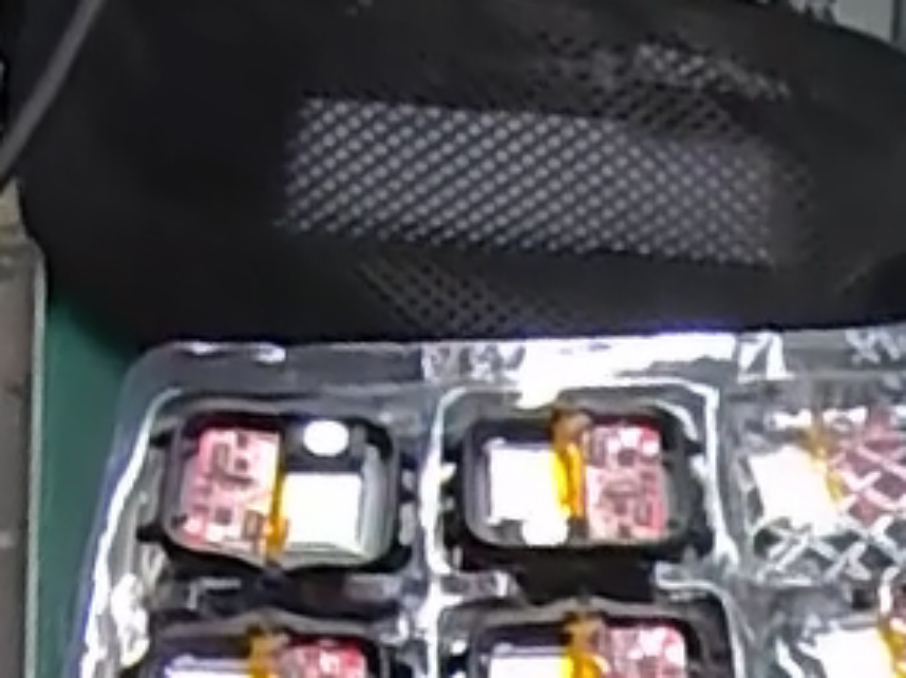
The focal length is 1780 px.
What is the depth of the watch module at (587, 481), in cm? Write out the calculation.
Opposite edges: (460, 481), (684, 477)
Actual size ≈ 4.3 cm
Size in the image = √((684 - 460)² + (481 - 477)²) = 224 px
Depth = focal length × actual size / size in the image = 1780 × 4.3 / 224 = 34.2 cm
